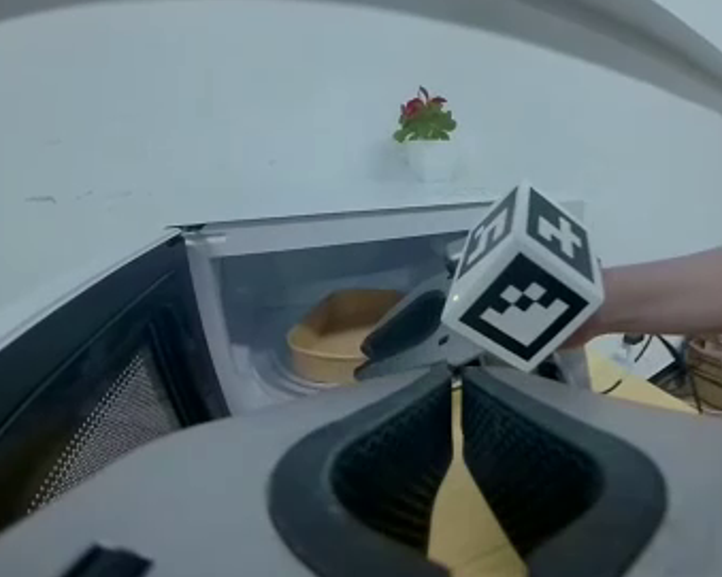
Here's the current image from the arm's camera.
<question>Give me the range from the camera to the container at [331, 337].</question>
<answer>46.2 cm</answer>
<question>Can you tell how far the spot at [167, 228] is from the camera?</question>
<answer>25.3 cm</answer>
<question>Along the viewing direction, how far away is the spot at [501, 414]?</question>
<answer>8.6 cm</answer>
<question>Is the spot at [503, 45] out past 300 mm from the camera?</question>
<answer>yes</answer>
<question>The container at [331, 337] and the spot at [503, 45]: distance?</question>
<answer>67.3 cm</answer>
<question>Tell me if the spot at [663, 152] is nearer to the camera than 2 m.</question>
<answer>yes</answer>
